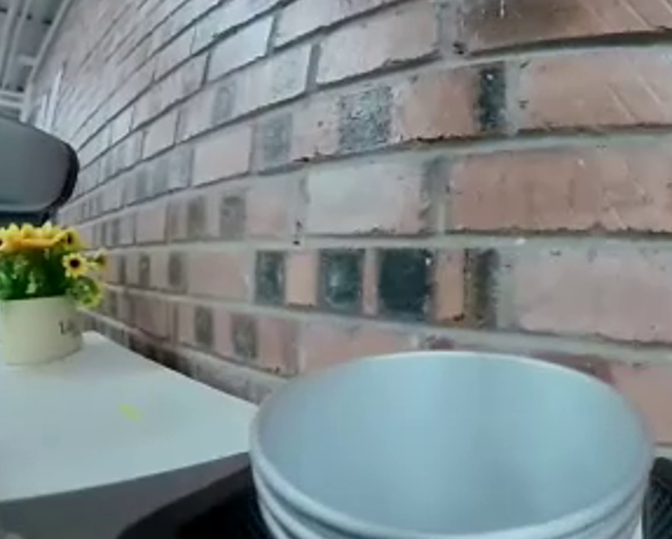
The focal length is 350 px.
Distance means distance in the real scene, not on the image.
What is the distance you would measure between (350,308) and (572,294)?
0.15 m

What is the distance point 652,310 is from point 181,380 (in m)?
0.42

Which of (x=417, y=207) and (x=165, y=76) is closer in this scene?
(x=417, y=207)

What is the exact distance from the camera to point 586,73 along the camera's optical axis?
14.8 cm

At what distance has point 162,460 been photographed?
0.792ft

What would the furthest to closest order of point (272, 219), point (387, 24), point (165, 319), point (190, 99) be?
point (165, 319), point (190, 99), point (272, 219), point (387, 24)

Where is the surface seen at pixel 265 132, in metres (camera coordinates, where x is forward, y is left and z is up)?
(0.322, 0.066, 0.120)

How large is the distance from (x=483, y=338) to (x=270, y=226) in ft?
0.66

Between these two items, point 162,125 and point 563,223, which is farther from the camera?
point 162,125

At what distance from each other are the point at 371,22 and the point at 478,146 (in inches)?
5.61

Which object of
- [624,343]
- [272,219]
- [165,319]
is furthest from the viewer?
[165,319]

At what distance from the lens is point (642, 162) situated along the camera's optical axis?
0.13 m

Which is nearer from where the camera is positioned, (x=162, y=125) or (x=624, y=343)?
(x=624, y=343)

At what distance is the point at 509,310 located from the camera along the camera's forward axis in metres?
0.18

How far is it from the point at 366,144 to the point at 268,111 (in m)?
0.12

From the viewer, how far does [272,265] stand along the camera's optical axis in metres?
0.31

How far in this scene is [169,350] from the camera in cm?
46.1

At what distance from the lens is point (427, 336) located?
0.22 m

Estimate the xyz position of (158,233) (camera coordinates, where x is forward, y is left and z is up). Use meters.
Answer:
(0.472, 0.231, 0.046)

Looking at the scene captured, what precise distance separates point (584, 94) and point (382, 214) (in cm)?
14.5

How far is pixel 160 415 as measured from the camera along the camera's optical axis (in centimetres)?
31.0

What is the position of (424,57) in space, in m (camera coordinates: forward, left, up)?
(0.216, -0.051, 0.143)

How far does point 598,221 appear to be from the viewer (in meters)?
0.15
